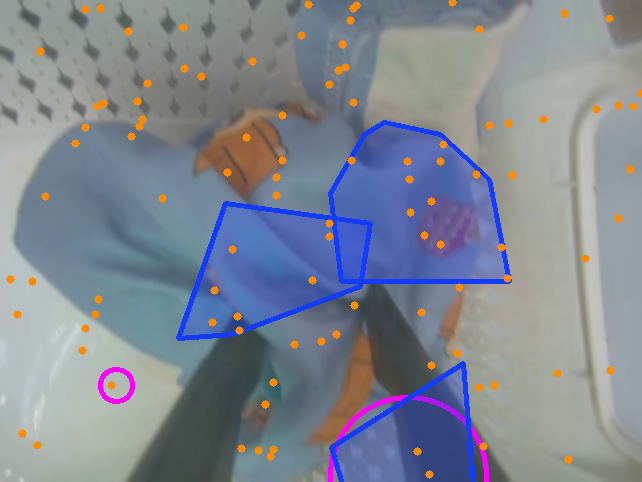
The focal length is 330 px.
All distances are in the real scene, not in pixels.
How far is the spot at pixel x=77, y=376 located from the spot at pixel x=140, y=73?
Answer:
162 millimetres
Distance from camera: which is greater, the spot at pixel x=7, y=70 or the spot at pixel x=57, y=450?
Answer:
The spot at pixel x=57, y=450
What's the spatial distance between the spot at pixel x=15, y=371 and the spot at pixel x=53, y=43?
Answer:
165 millimetres
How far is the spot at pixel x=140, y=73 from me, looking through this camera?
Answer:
119 millimetres
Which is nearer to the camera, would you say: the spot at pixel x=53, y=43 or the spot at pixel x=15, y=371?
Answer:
The spot at pixel x=53, y=43
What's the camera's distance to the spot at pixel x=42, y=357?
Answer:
170 millimetres
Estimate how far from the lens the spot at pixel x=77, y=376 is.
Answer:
176 millimetres
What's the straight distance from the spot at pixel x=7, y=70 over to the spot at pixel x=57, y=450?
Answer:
186 millimetres
